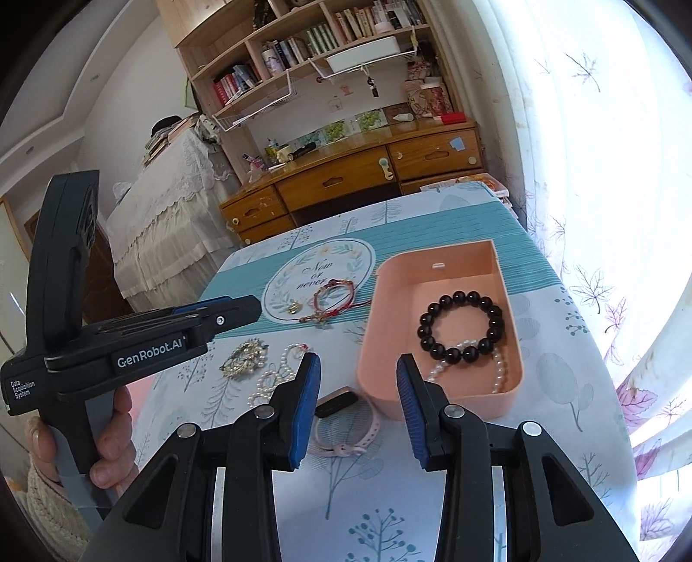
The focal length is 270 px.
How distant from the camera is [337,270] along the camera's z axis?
40.6 cm

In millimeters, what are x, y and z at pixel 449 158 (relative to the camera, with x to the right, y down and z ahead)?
(326, -495, 813)

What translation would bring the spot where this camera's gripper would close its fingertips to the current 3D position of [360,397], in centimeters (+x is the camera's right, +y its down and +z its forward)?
(0.2, 5.6, 10.4)

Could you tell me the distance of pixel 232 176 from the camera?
1.237 meters

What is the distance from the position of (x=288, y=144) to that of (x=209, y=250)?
75.8 centimetres

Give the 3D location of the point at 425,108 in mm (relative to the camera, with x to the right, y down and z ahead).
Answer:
(319, -883, 979)

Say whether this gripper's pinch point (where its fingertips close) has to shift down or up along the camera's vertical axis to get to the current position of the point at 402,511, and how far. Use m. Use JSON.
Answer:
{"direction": "down", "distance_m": 0.119}

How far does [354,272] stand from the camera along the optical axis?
38.5 centimetres

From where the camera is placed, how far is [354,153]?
0.868 metres

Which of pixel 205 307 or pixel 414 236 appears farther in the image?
pixel 414 236

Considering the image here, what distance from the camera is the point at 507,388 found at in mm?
176

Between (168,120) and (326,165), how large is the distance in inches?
47.02

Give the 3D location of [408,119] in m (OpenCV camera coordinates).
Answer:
(0.251, -0.873, 1.067)

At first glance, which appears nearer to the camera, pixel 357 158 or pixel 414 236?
pixel 414 236

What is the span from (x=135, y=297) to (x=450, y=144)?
7.796 feet

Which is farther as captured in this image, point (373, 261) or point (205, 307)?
point (373, 261)

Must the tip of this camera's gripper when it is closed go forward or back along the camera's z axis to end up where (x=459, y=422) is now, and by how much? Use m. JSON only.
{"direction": "back", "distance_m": 0.060}

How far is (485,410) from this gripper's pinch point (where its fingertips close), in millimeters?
105

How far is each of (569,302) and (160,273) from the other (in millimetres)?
1850

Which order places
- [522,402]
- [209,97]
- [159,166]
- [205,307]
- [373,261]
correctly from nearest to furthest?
[205,307]
[522,402]
[373,261]
[209,97]
[159,166]

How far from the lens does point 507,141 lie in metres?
0.597

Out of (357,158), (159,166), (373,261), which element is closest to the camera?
(373,261)

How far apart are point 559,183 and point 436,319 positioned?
414mm

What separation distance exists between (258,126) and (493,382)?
5.511 feet

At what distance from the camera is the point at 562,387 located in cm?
16.0

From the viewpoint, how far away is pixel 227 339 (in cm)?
37.9

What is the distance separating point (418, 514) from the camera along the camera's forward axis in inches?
5.45
